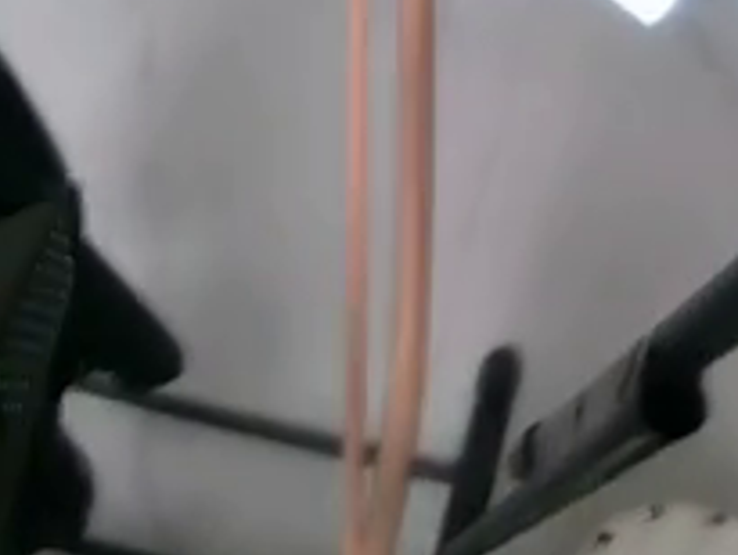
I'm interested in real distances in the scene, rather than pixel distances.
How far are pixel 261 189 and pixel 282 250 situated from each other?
2.60 inches

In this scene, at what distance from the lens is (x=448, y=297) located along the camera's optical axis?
116.2 centimetres

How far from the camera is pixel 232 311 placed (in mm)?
1149

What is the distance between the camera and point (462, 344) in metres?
1.15

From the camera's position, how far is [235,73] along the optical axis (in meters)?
1.19

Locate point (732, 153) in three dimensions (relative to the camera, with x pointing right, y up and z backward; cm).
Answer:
(37.8, 13.0, -119.0)

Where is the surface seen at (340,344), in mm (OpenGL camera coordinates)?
(-26, -64, -1148)

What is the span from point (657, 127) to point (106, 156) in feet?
1.84

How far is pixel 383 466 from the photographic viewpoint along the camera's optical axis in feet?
3.66

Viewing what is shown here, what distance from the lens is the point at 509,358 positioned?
114.6 centimetres

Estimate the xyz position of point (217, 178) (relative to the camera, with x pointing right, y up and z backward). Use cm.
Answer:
(-14.9, 10.0, -117.4)

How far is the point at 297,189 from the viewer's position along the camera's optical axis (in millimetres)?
1174

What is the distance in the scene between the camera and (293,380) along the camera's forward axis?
1.14 metres

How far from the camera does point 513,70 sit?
1.21 metres
